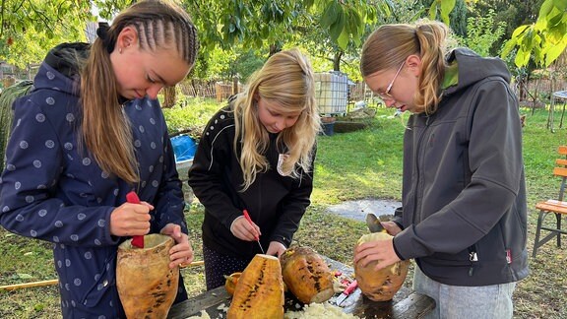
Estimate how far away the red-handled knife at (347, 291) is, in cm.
187.1
